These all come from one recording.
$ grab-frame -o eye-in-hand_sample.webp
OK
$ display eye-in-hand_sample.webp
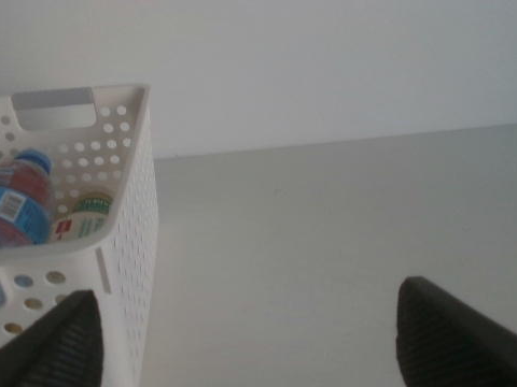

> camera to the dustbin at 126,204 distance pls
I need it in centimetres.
28.5 cm
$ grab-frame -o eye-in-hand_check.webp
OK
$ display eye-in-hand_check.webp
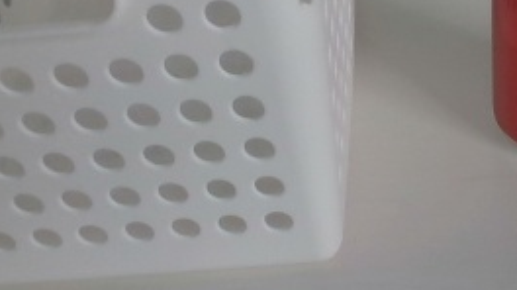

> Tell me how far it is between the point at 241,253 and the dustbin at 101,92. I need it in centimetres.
7.6 cm
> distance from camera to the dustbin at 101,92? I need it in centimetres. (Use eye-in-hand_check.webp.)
25.4 cm
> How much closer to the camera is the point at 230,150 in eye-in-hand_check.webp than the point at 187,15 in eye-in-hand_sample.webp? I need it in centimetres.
31.5 cm
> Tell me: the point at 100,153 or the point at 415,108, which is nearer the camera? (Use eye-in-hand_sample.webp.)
the point at 100,153
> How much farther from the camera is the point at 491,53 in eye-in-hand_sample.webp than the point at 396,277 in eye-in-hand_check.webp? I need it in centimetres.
35.3 cm
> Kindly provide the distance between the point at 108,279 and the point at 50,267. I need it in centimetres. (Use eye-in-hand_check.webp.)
2.0 cm
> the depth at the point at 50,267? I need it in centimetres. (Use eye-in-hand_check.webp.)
31.6 cm
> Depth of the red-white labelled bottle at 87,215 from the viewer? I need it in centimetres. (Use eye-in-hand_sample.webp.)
42.9 cm
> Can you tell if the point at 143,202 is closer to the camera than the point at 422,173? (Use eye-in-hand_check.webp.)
yes
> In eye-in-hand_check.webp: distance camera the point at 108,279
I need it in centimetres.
31.6 cm
